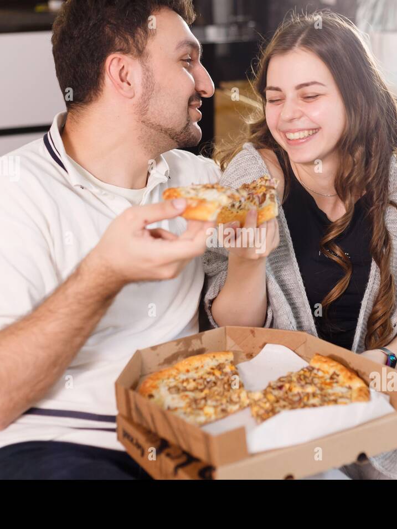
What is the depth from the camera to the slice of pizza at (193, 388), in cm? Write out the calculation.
Edge pixels: (137, 391), (234, 359)
True span parallel to the image plane ≈ 16.7 cm
Apparent span = sqrt((234 - 137)^2 + (391 - 359)^2) = 102 px
Focal length ≈ 770 px
Distance = focal length * true span / apparent span = 770 * 16.7 / 102 = 126.1 cm
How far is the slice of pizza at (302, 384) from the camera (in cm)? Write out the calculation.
Edge pixels: (249, 408), (368, 385)
True span parallel to the image plane ≈ 19.3 cm
Apparent span = sqrt((368 - 249)^2 + (408 - 385)^2) = 121 px
Distance = focal length * true span / apparent span = 770 * 19.3 / 121 = 122.8 cm
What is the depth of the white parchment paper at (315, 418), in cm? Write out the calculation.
Edge pixels: (261, 349), (394, 412)
True span parallel to the image plane ≈ 22.0 cm
Apparent span = sqrt((394 - 261)^2 + (412 - 349)^2) = 147 px
Distance = focal length * true span / apparent span = 770 * 22.0 / 147 = 115.2 cm
